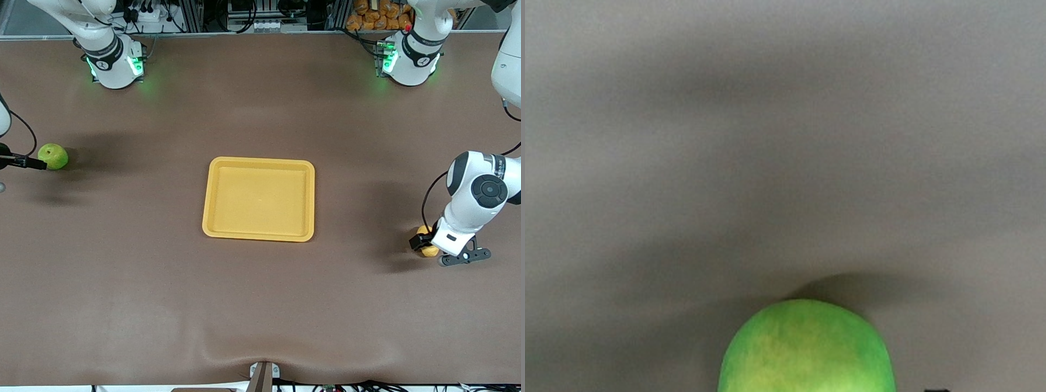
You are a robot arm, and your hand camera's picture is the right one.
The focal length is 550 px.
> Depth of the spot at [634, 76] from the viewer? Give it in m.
Estimated at 0.222 metres.
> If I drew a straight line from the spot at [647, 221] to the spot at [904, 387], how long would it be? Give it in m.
Around 0.157 metres, point to point.
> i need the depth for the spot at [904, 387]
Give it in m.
About 0.282 metres from the camera.
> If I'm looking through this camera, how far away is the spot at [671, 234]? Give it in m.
Its depth is about 0.250 metres.
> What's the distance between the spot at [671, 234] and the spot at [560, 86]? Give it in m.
They're about 0.078 metres apart.
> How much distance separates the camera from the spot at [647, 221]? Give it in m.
Its depth is about 0.248 metres.
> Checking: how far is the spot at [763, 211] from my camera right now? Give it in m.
Close to 0.244 metres.
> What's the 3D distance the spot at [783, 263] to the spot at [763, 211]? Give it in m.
Roughly 0.028 metres in a straight line.
